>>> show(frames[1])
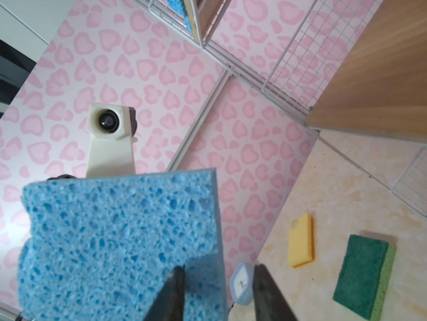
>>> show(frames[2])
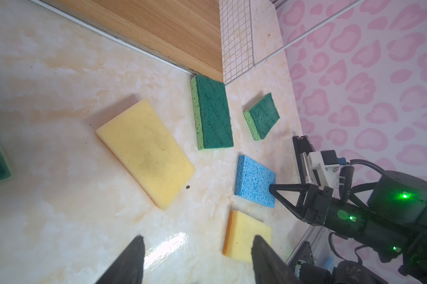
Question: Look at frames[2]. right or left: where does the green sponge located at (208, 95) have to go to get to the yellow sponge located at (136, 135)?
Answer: left

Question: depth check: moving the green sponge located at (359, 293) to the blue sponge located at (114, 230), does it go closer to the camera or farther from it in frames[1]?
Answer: closer

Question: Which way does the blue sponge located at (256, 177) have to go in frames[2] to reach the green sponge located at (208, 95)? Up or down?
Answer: up

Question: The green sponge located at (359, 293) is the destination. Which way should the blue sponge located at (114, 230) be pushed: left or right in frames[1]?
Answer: right

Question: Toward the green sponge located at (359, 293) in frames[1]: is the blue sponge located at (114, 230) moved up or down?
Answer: down

